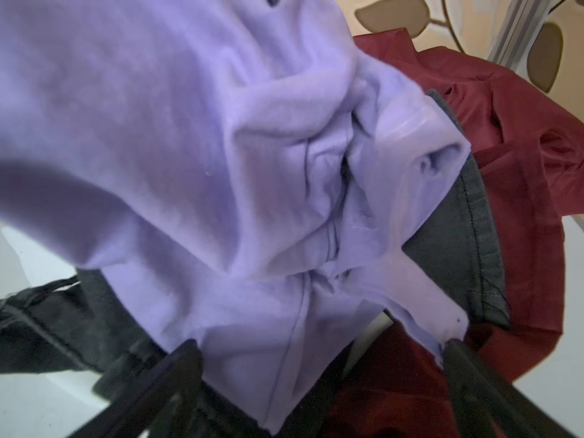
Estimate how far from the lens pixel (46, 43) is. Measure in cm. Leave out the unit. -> 6.4
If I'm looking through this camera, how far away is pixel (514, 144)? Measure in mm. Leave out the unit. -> 160
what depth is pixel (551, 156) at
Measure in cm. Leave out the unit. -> 16.6
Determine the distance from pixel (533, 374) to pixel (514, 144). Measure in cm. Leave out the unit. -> 15.3
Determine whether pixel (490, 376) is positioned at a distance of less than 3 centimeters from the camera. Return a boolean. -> false
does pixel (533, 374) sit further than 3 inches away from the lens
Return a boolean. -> true
